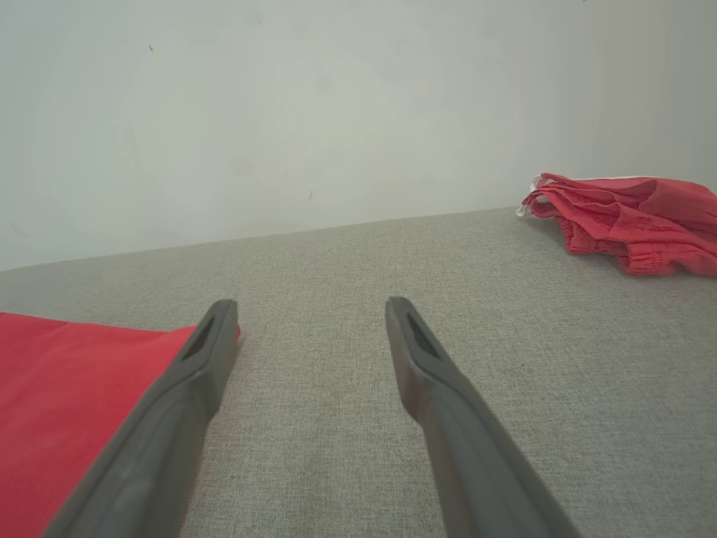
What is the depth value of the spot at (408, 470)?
Approx. 0.172 m
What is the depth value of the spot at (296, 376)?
Approx. 0.228 m
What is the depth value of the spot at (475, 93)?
Approx. 0.557 m
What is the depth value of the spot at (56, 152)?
Approx. 0.592 m
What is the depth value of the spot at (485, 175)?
Approx. 0.603 m
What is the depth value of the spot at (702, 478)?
Approx. 0.160 m
